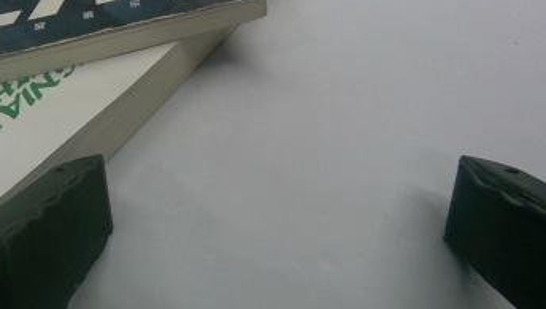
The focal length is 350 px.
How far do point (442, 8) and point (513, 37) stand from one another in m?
0.028

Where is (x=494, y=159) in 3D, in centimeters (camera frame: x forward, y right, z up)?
(11.3, 6.9, -0.1)

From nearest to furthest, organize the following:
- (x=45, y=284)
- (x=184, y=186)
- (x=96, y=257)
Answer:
(x=45, y=284)
(x=96, y=257)
(x=184, y=186)

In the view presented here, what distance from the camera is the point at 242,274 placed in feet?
0.299

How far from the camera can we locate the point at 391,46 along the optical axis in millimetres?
130

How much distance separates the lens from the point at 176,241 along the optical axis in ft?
0.306

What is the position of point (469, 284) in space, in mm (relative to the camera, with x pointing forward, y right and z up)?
(95, 52, -34)

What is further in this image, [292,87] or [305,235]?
[292,87]

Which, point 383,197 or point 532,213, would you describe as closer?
point 532,213

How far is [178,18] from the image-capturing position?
0.094m

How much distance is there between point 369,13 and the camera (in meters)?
0.137

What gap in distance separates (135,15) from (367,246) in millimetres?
91

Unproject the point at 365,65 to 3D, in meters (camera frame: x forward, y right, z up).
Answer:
(0.125, 0.033, 0.032)

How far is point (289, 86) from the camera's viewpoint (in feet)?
0.389

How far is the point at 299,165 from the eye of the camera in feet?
0.348

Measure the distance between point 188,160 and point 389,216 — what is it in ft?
0.201

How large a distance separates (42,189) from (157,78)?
0.049 metres

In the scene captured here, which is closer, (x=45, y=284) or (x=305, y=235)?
(x=45, y=284)

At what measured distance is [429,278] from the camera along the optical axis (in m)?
0.095

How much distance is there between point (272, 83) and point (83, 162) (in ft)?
0.214

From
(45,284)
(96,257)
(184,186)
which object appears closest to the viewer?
(45,284)

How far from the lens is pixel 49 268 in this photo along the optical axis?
5.9 cm

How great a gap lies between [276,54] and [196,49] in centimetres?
3.0
